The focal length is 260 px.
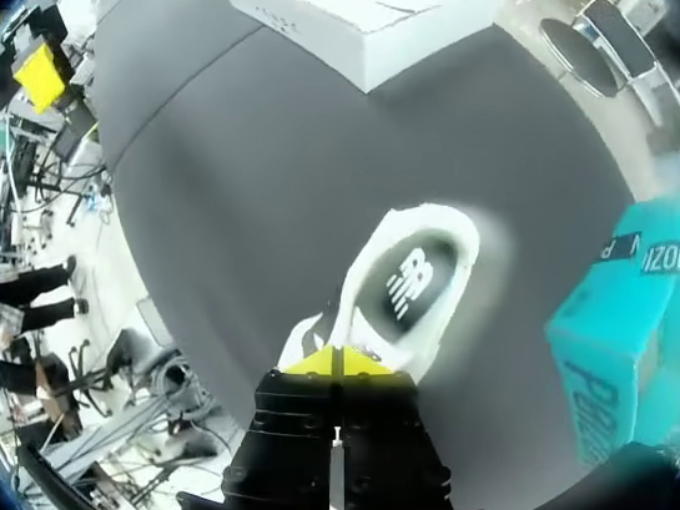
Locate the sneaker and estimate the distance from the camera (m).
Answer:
(407,286), 0.224 m

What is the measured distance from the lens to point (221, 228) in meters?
0.291

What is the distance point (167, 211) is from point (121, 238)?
1.396 metres

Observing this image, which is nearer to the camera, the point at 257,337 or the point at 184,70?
the point at 257,337

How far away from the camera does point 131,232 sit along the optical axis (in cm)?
31.3

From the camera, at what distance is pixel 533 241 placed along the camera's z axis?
24.8cm

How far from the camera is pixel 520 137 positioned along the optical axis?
25.0cm

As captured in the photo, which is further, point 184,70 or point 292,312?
point 184,70

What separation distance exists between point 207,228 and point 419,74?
1.083 ft

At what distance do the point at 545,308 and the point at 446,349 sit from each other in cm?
14.0

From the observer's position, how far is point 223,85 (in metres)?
0.298

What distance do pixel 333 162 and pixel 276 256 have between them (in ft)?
0.393

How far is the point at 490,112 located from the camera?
0.255 m

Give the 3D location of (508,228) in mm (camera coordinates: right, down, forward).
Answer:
(189, -29, 252)

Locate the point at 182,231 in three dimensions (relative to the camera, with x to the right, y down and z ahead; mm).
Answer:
(-204, -30, 298)

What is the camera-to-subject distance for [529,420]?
24.0cm

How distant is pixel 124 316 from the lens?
46.21 inches

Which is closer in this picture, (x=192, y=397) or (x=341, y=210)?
(x=341, y=210)
